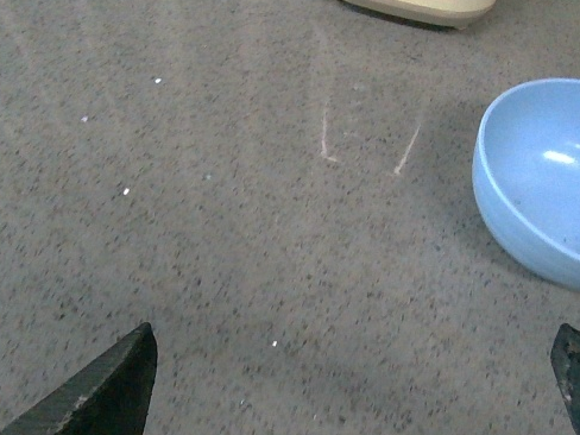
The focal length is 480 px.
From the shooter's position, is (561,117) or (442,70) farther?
(442,70)

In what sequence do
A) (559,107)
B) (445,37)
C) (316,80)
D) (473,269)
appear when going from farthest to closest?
(445,37) → (316,80) → (559,107) → (473,269)

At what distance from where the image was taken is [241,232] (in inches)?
10.59

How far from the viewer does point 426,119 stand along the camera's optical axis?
13.06 inches

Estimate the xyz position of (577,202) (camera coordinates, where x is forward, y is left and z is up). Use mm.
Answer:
(288, -179, 9)

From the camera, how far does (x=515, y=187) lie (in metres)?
0.293

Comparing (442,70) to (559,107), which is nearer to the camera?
(559,107)

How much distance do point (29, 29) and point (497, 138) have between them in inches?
13.85

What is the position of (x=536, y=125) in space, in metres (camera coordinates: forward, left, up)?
(0.290, -0.153, 0.057)

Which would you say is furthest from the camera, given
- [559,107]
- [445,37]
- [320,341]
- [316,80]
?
[445,37]

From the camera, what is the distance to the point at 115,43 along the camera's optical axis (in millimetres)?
371

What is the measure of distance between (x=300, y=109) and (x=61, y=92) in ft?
0.541

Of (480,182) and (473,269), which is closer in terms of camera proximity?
(480,182)

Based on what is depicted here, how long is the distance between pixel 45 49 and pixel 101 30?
0.044 m

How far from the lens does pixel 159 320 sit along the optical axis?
236 millimetres

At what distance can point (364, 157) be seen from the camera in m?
0.308

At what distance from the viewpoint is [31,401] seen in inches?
8.27

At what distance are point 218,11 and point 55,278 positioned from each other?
0.262 meters

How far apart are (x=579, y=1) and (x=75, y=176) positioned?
1.507 ft

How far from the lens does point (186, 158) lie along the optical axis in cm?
30.1

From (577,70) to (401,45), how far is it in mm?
142

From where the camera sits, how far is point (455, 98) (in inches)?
13.65

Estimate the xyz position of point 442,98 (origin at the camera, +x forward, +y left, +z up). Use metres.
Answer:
(0.346, -0.111, 0.087)
